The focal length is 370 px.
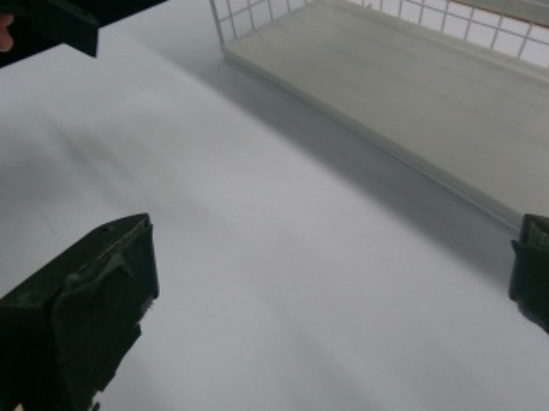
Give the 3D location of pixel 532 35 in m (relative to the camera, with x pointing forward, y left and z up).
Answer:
(0.334, -0.244, 0.162)

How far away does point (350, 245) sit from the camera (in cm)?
22.9

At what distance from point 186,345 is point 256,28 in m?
0.326

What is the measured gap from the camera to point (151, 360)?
204 millimetres

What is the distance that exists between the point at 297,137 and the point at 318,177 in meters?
0.047

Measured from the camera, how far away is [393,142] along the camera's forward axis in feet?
0.848

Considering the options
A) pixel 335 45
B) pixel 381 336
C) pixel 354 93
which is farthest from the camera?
pixel 335 45

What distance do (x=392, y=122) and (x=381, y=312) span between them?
5.64 inches

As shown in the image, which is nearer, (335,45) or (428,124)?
(428,124)

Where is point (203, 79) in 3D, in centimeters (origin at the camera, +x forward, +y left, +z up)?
(37.1, 6.9, 12.4)

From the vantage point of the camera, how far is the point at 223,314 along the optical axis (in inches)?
8.44

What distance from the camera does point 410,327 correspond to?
0.192 m

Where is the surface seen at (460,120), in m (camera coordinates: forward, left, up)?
(0.262, -0.136, 0.062)

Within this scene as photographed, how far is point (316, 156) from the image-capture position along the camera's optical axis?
0.282 m

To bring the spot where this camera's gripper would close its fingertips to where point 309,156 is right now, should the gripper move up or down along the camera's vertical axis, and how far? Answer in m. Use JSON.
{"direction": "up", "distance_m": 0.044}

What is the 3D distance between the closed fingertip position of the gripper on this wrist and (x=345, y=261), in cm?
11.8

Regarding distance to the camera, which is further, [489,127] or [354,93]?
[354,93]

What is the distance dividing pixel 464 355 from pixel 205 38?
39.9 centimetres

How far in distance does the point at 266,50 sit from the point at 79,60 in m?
0.220

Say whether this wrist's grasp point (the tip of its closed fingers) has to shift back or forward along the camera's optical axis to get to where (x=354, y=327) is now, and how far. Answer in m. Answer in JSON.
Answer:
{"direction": "forward", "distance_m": 0.086}

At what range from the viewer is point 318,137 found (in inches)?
11.60

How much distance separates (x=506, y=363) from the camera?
0.570 feet

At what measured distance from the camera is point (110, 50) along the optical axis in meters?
0.436

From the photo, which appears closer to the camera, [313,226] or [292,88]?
[313,226]

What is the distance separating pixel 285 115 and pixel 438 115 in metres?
0.122

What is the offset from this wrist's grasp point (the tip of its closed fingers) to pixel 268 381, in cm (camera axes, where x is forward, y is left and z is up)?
(7.6, 1.9, -8.2)

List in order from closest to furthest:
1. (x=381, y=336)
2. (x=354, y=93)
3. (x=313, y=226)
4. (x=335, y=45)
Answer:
(x=381, y=336)
(x=313, y=226)
(x=354, y=93)
(x=335, y=45)
